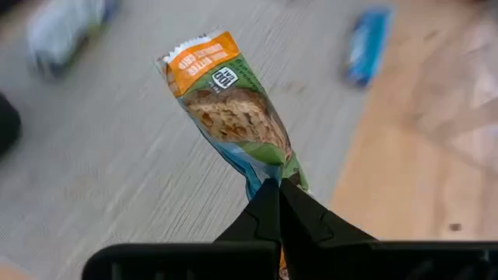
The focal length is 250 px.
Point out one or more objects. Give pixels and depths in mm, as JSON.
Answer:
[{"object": "orange-and-green peanut butter bar", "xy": [229, 110], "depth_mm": 100}]

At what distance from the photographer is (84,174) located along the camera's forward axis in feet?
0.70

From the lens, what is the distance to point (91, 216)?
0.20 m

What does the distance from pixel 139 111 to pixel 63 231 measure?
4.65 inches

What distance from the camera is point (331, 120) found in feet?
0.91

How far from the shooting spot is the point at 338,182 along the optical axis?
0.825ft

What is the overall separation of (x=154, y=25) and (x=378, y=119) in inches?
10.96

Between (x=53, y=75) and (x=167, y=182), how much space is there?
0.16 metres

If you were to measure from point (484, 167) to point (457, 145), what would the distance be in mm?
38

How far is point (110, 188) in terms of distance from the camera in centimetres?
21.3

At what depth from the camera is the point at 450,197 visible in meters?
0.27

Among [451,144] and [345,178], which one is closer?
[345,178]

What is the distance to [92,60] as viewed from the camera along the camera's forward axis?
25.5cm

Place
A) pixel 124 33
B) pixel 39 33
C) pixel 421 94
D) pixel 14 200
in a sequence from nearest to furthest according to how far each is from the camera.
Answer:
pixel 14 200 < pixel 39 33 < pixel 124 33 < pixel 421 94

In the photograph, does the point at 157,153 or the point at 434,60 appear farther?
the point at 434,60

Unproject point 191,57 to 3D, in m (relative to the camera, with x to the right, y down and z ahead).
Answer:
(-0.025, -0.036, 0.106)

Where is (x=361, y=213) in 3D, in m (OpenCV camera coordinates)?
(0.107, 0.069, 0.243)

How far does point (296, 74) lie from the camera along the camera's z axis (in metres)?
0.29
